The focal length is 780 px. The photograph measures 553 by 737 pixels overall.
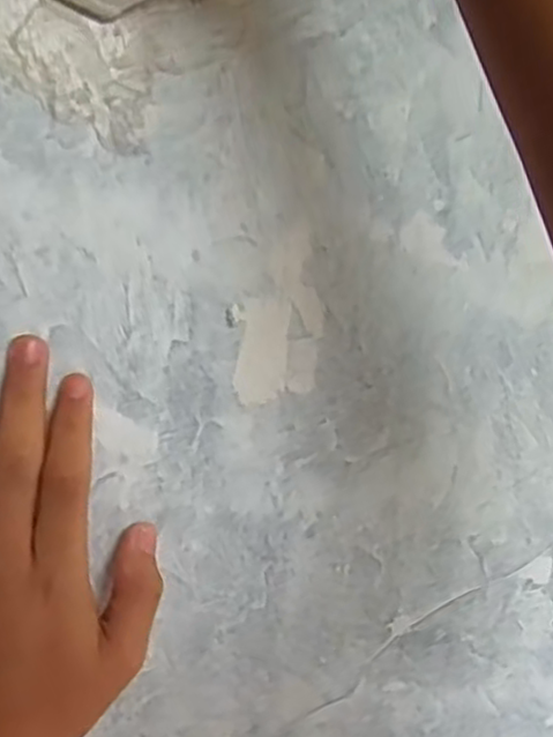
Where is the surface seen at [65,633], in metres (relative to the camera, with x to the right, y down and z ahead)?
(-0.083, 0.109, 0.324)

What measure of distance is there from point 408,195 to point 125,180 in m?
0.135

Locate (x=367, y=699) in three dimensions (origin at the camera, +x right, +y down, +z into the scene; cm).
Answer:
(5.0, 18.1, 40.6)

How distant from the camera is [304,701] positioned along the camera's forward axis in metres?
0.392

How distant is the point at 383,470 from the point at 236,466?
79 mm

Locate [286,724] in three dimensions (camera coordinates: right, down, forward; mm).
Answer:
(6, 185, 390)

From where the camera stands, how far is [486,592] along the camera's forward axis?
42.7 cm

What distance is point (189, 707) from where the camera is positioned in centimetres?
37.4

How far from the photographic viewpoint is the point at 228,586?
377 mm

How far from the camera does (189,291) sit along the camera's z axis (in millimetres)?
360

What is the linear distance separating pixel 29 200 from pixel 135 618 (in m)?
0.175

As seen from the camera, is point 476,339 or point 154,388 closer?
point 154,388

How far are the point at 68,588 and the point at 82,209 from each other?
0.154 m

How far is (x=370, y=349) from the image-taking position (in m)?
0.392

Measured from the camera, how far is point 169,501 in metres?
0.364

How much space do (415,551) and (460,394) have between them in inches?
3.50

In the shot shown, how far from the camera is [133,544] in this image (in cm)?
34.8

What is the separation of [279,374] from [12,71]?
159 mm

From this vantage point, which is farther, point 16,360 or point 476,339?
point 476,339

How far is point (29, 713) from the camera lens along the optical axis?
31.1 centimetres
